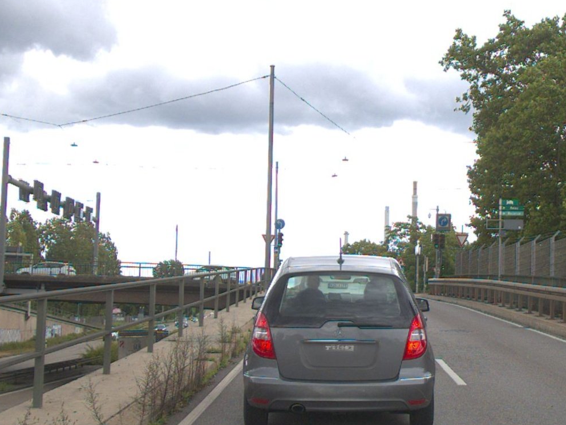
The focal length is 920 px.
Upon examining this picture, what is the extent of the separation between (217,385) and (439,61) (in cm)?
3521

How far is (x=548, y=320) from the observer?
2225cm

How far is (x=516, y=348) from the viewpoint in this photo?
1617cm

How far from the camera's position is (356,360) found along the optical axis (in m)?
7.84

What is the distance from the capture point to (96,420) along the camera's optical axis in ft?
26.4

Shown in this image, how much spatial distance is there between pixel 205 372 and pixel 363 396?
12.0 feet

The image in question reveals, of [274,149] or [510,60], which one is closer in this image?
[510,60]

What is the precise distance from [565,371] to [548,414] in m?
3.91

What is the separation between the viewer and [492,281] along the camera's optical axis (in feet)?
102

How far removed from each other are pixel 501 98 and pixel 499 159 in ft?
38.9

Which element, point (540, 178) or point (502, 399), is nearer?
point (502, 399)

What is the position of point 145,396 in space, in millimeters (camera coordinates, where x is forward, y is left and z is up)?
(9411, 1386, -1773)

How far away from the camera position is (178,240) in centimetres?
5672

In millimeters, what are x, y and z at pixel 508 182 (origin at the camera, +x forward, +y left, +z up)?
(42407, -10546, 1354)

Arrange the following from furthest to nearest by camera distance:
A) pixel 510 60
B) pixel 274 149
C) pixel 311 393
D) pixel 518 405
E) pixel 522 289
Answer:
pixel 274 149 > pixel 510 60 > pixel 522 289 > pixel 518 405 > pixel 311 393

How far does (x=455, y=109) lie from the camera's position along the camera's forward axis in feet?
143

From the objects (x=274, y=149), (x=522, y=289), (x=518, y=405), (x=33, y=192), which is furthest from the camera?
(x=33, y=192)

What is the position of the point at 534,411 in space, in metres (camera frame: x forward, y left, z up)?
(9.48, -2.66, -2.00)

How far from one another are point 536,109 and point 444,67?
11.0 metres

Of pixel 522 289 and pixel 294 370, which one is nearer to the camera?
pixel 294 370

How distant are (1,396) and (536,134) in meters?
32.1

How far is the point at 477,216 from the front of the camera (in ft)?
163

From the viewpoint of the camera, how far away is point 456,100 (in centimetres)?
4352
